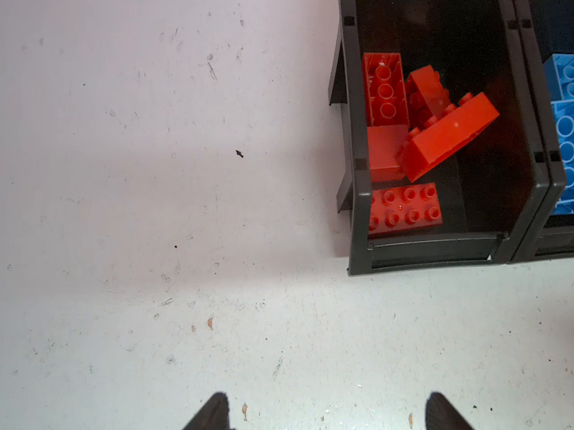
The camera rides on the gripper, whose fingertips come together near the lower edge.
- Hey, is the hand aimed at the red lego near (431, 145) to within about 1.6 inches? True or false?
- False.
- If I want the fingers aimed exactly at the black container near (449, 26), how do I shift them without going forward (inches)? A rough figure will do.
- 4 inches to the right and 5 inches up, roughly.
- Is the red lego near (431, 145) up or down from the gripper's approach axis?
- For pointing at the red lego near (431, 145), the required vertical shift in the tool frame is up.
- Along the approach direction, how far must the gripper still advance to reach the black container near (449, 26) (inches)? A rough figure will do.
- 8 inches in the pointing direction.
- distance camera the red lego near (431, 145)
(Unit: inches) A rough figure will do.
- I'd say 8 inches.
